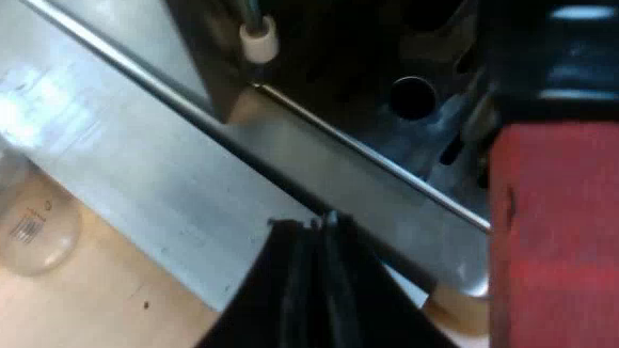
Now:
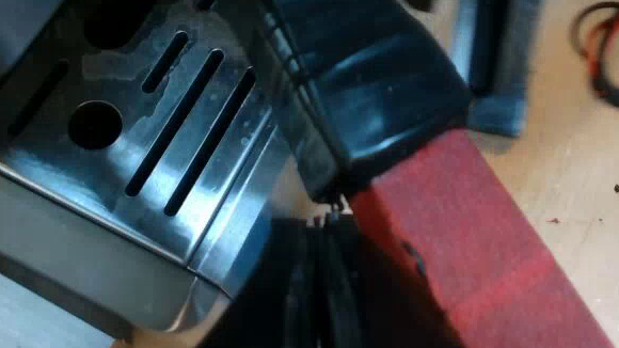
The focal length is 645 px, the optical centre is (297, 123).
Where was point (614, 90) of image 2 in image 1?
out of view
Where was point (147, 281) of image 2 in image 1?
[460, 245]
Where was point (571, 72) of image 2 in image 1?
out of view
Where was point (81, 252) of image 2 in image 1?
[399, 210]
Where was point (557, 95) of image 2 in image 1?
out of view
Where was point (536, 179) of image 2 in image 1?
out of view
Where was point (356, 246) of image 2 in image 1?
on the gripper
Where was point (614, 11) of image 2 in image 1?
out of view
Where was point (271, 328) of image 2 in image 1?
on the gripper
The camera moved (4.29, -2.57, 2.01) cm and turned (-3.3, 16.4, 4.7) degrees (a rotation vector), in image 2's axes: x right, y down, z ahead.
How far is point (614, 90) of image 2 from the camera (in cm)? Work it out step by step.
In image 1: out of view, so can't triangulate
Estimated depth ≈ 33.7 cm
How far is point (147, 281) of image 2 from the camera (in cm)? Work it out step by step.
In image 1: (460, 245)
Lens distortion: small
With the camera's turn undone = (460, 245) rotated by (3.3, -16.4, -4.7) degrees = (279, 198)
Disparity in x = 279 - 147 = 132 px
Pixels from centre = 279 - 297 = -18 px
Depth = (focal length * move right - pixels from centre * move ahead) / disparity = (645 * 4.29 - (-18) * 2.01) / 132 = (2767.05 - (-36.18)) / 132 = 2803.23 / 132 = 21.2 cm
